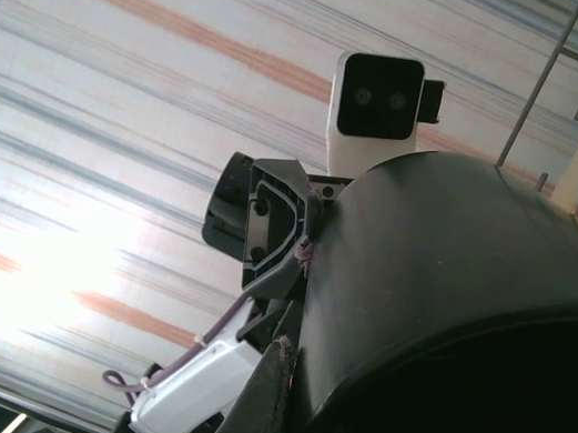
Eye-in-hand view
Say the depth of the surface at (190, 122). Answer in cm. 74.6 centimeters
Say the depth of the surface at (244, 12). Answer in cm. 69.9 centimeters
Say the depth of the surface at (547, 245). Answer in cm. 6.6 centimeters
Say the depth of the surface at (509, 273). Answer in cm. 6.0 centimeters
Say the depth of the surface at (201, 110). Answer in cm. 74.0 centimeters
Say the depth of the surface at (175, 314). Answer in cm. 83.4 centimeters
